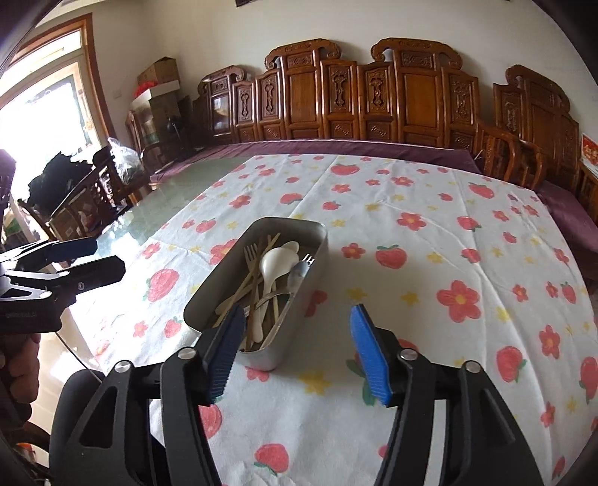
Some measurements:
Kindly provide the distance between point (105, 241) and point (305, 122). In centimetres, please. 124.6 cm.
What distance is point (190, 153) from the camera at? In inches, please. 64.1 in.
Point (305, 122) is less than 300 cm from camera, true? Yes.
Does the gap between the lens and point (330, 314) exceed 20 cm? Yes.
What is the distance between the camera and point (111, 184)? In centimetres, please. 108.3 cm.
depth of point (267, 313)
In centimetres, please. 27.5 cm.
